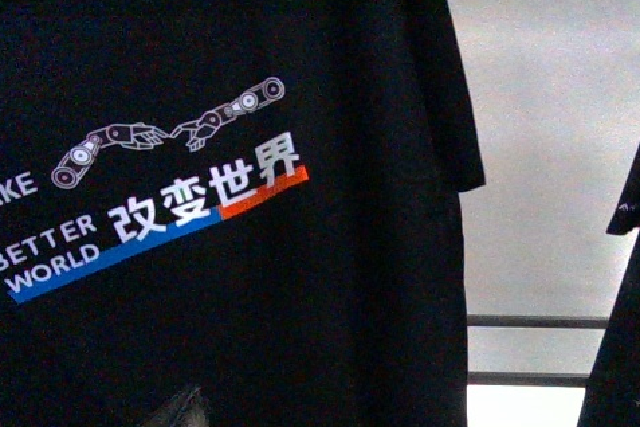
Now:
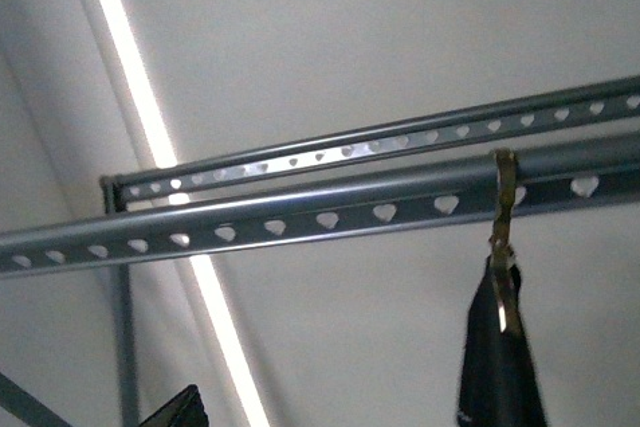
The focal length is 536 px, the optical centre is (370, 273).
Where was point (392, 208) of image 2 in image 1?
out of view
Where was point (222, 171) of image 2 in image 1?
out of view
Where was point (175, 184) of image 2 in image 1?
out of view
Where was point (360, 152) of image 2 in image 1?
out of view
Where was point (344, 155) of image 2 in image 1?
out of view
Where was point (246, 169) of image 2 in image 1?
out of view
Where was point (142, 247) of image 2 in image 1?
out of view
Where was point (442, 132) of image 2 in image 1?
out of view
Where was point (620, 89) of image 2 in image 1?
out of view
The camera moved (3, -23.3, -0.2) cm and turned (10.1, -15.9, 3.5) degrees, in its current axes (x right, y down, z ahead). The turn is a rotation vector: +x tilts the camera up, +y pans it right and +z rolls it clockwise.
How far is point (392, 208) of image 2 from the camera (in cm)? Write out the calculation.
Same point in image 1: out of view, so can't triangulate
Depth: about 43.6 cm
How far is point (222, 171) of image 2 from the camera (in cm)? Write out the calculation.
Same point in image 1: out of view, so can't triangulate
Depth: about 93.1 cm
